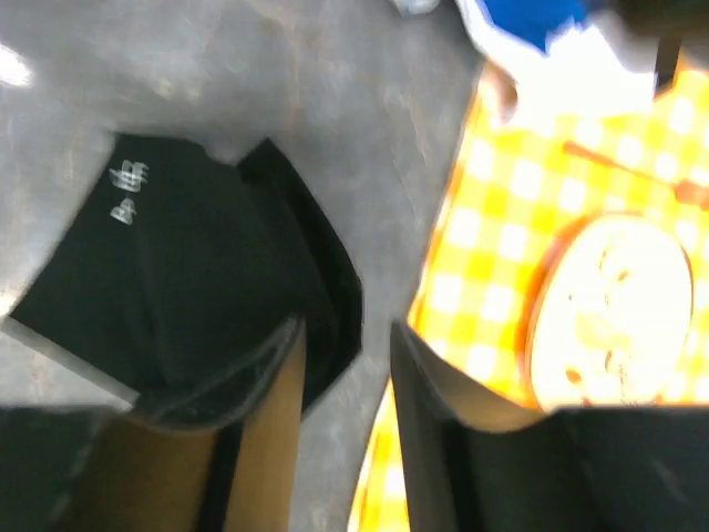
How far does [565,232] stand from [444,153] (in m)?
0.133

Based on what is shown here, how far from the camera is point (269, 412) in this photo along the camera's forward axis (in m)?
0.086

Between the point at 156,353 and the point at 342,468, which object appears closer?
the point at 156,353

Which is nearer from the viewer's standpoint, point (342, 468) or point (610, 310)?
point (342, 468)

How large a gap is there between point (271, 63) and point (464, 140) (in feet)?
0.470

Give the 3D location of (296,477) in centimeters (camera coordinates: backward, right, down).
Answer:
(-31.2, -4.1, 15.2)

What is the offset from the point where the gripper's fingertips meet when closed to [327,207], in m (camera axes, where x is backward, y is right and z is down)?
(-0.140, -0.015, -0.060)

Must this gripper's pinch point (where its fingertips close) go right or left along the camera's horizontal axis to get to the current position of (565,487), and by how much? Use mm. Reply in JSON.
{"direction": "right", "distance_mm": 20}

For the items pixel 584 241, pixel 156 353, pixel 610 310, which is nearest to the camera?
pixel 156 353

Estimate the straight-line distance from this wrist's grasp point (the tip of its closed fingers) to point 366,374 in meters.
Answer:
0.181

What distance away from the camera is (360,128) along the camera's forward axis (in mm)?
289

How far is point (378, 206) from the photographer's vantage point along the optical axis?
303mm

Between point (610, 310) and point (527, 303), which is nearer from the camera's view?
point (527, 303)

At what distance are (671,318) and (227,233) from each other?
41.4cm

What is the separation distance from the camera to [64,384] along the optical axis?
24.8 centimetres

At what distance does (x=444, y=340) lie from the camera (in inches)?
13.03

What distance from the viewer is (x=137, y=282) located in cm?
25.2

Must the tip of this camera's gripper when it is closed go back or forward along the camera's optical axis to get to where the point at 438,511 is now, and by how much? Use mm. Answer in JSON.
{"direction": "back", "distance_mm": 78}

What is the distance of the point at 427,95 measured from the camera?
0.993 ft

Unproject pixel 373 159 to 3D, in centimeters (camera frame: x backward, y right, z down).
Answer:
(-29.6, 1.5, -7.4)

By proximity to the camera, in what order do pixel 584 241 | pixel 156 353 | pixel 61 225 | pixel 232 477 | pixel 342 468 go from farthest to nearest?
pixel 584 241 > pixel 342 468 > pixel 156 353 > pixel 61 225 > pixel 232 477

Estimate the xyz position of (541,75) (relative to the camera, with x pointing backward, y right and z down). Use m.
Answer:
(-0.296, 0.130, -0.131)

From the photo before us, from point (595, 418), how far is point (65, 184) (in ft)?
0.890

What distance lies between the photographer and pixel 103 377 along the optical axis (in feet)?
0.835

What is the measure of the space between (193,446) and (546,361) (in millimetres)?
372

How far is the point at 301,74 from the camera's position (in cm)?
27.0

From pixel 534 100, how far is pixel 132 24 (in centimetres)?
25.6
